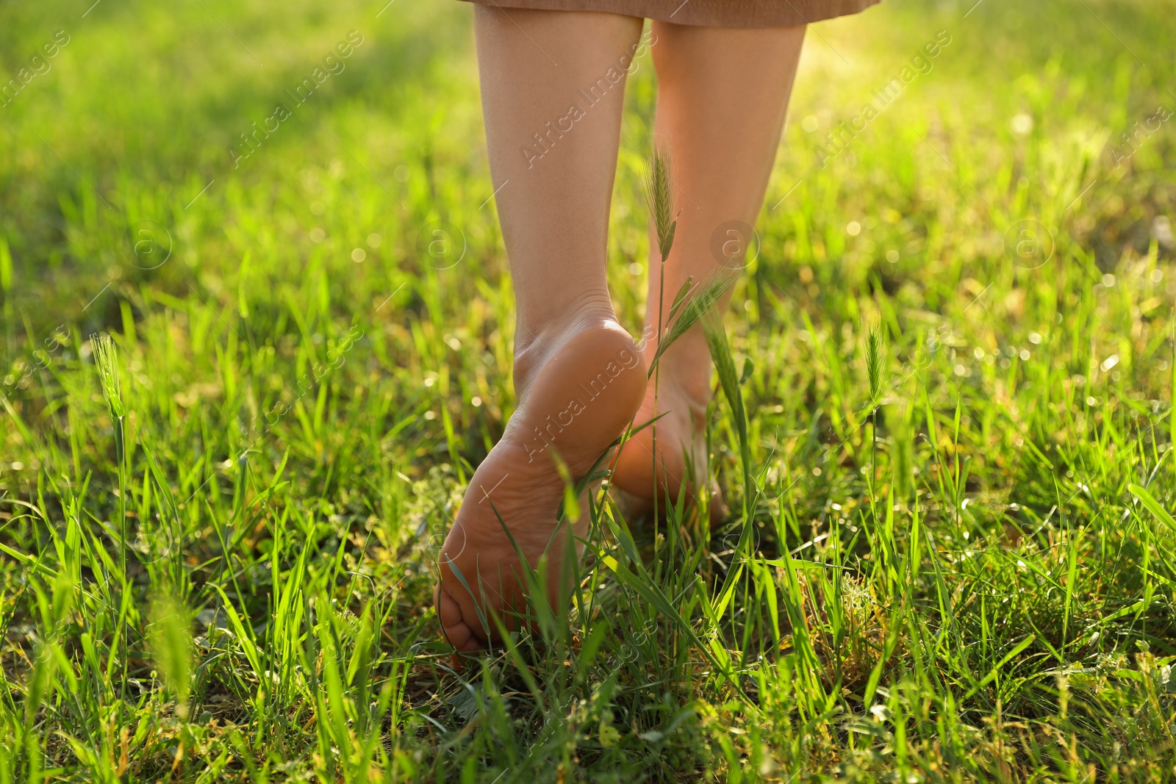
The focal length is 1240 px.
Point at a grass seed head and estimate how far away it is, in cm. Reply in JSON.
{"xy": [109, 372], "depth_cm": 79.4}
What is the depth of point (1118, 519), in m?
0.88
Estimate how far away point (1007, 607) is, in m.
0.85
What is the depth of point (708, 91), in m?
0.96
